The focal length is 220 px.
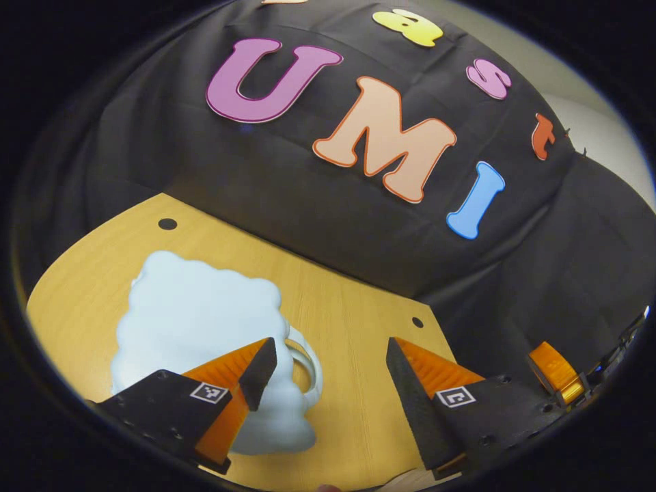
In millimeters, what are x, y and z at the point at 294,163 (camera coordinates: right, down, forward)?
(-84, -233, 507)

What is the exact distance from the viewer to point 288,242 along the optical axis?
0.639 m

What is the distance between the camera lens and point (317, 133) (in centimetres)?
45.3

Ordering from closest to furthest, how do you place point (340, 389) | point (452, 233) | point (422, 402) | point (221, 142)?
point (422, 402) → point (340, 389) → point (221, 142) → point (452, 233)

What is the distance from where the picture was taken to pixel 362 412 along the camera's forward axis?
0.993 ft

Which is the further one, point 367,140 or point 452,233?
point 452,233

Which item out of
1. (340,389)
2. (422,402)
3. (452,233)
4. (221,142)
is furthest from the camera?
(452,233)

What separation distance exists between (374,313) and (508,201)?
2.030 ft

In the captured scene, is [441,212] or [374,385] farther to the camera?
[441,212]

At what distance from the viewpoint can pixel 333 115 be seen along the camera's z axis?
1.381ft

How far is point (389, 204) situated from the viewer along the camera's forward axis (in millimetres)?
567

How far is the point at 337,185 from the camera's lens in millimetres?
538

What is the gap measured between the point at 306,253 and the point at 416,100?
0.586 metres

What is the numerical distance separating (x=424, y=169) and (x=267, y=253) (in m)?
0.503

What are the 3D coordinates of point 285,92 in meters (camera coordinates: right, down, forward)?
(-0.102, -0.396, 0.374)

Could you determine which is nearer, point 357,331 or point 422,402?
point 422,402

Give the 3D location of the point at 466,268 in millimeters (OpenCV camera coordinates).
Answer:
(516, 93, 696)

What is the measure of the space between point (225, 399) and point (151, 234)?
542 mm

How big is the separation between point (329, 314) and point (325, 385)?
21.7 centimetres

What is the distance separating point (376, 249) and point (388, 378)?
0.417 m

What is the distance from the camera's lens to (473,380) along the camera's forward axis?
0.221 feet

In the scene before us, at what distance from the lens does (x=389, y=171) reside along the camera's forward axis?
502mm

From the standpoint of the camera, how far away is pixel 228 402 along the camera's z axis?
0.061m
